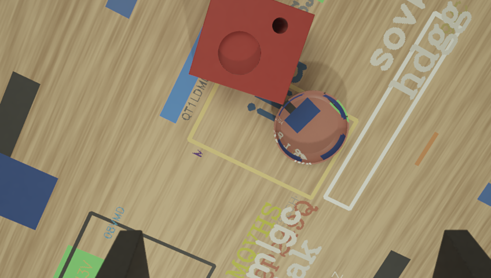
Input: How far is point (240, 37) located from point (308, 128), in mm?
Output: 107
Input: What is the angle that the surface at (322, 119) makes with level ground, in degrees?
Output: 0
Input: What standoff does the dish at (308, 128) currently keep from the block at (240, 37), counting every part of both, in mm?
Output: 11
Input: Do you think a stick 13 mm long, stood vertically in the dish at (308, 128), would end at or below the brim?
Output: No.
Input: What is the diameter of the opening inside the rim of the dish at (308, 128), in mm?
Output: 58
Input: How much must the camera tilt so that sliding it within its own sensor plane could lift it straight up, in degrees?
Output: 75
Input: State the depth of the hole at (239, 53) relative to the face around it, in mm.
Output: 4
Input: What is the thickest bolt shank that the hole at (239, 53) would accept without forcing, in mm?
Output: 28
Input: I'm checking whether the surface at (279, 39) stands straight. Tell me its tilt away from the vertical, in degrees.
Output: 90
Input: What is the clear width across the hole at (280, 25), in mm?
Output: 10
